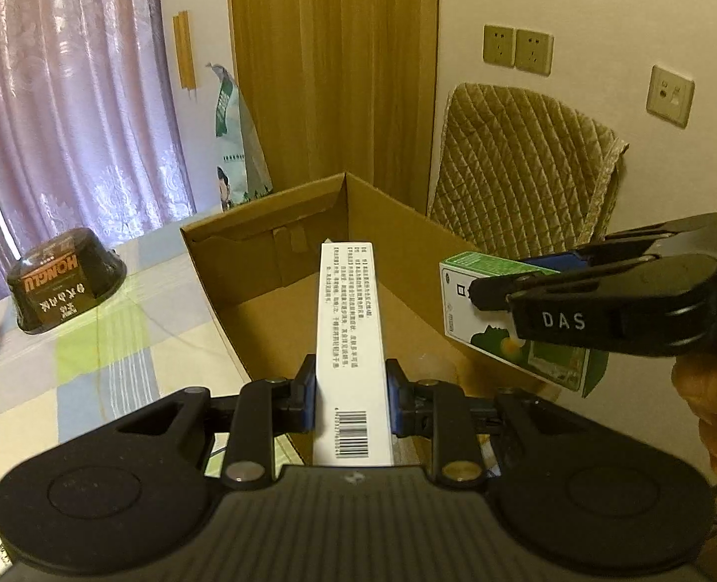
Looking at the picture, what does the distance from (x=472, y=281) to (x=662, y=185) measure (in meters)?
0.584

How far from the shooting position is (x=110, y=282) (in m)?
0.464

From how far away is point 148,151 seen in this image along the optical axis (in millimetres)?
1178

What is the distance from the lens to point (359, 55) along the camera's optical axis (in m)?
0.653

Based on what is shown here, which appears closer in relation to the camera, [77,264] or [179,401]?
[179,401]

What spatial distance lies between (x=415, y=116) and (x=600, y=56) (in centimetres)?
47.6

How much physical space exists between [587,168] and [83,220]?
63.92 inches

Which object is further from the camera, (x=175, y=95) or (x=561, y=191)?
(x=175, y=95)

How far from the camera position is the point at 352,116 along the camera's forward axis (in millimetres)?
733

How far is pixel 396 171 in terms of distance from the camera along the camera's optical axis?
0.900 metres

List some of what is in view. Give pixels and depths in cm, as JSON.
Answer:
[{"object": "white carton", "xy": [348, 335], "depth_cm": 14.4}]

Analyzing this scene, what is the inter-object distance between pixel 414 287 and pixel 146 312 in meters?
0.349

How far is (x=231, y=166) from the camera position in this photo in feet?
1.560

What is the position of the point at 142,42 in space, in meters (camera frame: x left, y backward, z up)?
(0.757, -0.913, 0.858)

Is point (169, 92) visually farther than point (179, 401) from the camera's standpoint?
Yes

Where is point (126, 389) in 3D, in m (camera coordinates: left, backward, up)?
(0.258, -0.346, -0.113)

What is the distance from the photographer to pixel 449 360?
14.83 inches

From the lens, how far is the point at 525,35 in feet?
1.848
